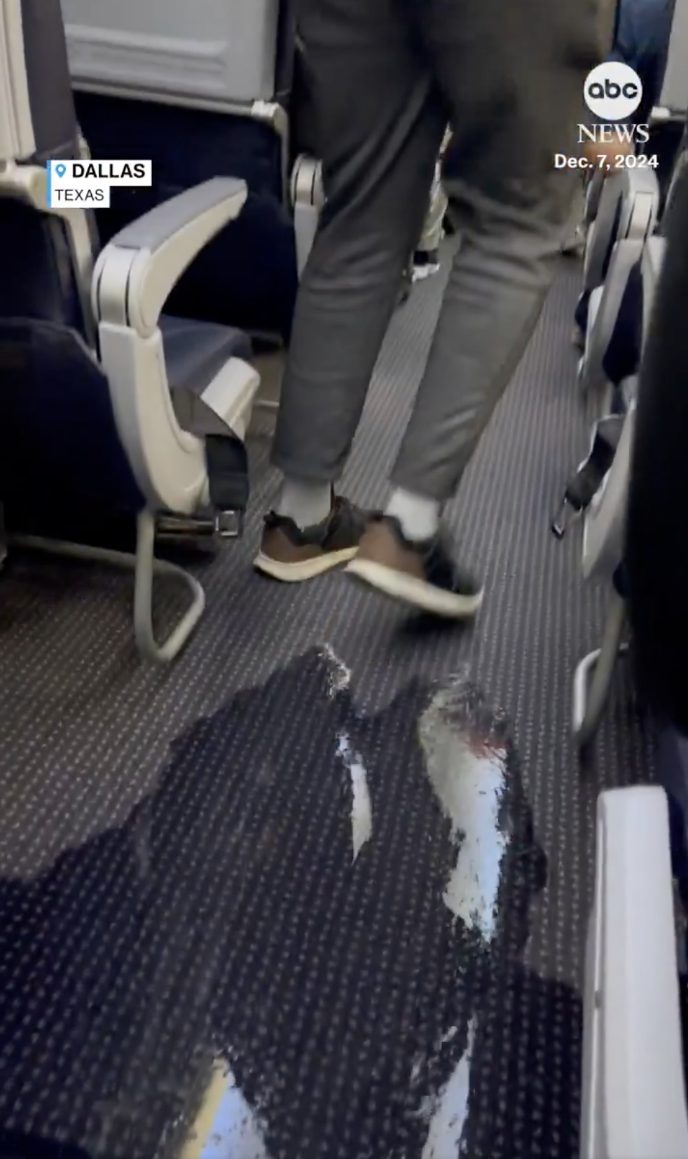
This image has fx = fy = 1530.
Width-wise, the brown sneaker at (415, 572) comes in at 0.12 m.
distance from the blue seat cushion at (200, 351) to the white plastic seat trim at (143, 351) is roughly 0.41 m
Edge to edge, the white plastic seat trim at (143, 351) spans 0.23 m.
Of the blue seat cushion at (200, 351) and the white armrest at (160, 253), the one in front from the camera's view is the white armrest.
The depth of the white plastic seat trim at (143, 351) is 2.19 m.
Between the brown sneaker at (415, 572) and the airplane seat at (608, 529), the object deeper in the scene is the brown sneaker.
